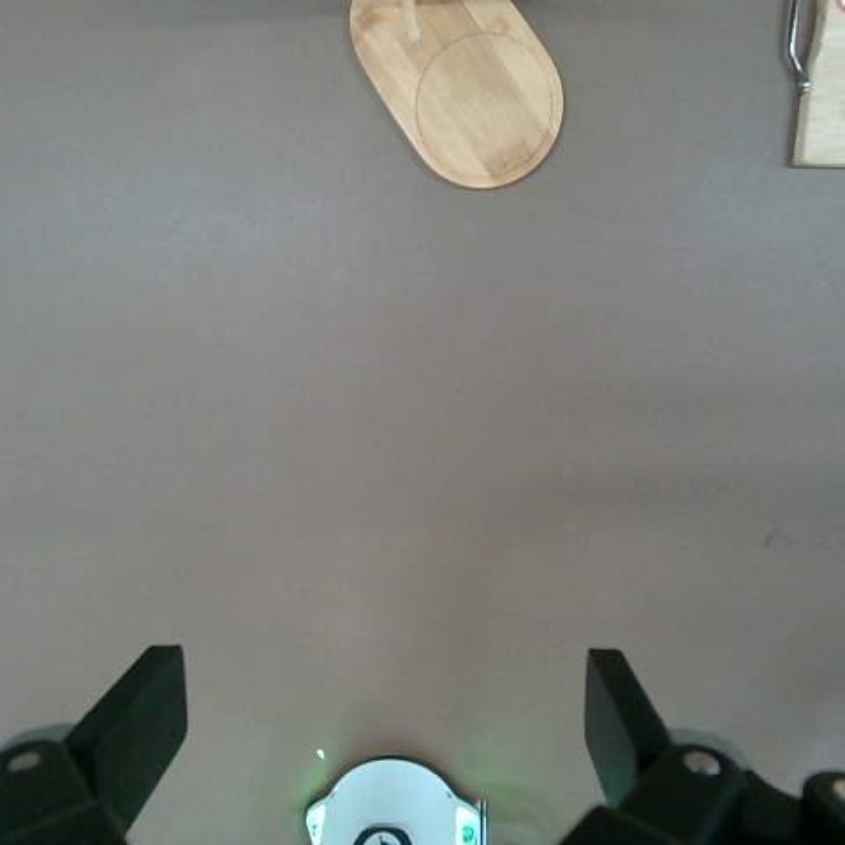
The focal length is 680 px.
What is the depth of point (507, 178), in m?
0.605
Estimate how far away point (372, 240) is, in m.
0.628
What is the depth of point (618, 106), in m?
0.600
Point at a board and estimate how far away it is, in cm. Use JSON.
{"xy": [470, 88], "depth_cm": 59.1}
